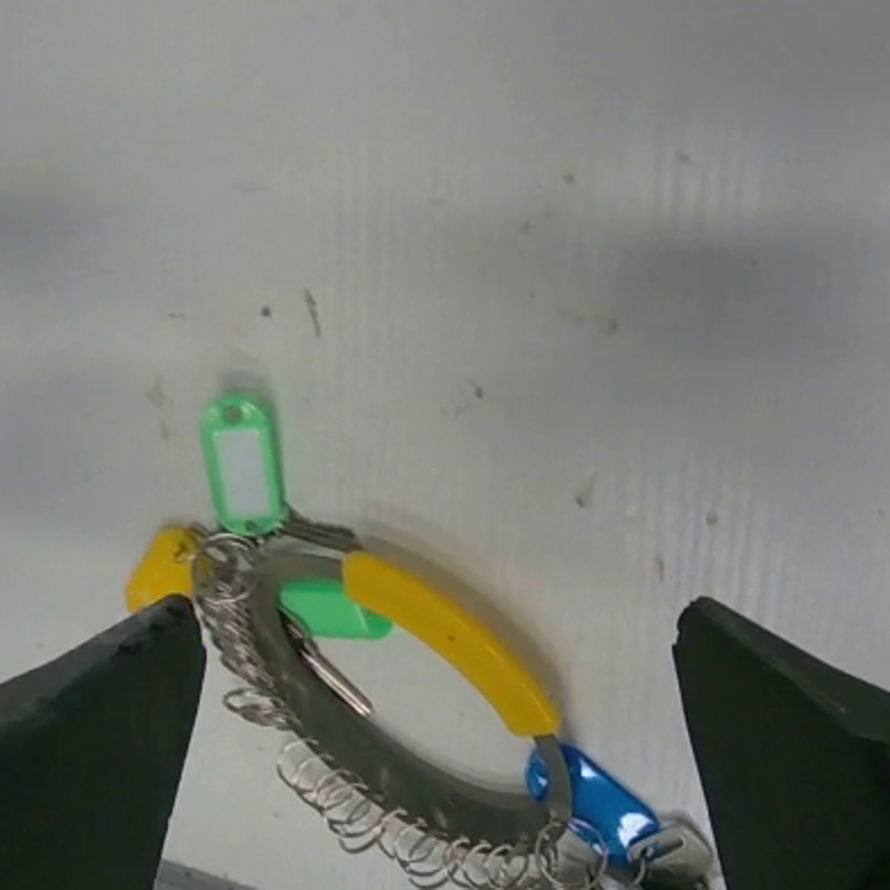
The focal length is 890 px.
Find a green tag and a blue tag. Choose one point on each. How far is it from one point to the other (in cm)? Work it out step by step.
Green tag: at (244, 462), depth ≈ 28.3 cm
Blue tag: at (593, 798), depth ≈ 28.1 cm
Difference across the image ≈ 15.5 cm
Depth difference = 28.3 - 28.1 = 0.2 cm
Straight-line distance = √(difference across the image² + depth difference²) = √(15.5² + 0.2²) = 15.5 cm
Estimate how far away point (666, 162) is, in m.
0.220
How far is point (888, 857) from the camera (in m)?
0.079
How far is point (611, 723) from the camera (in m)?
0.275
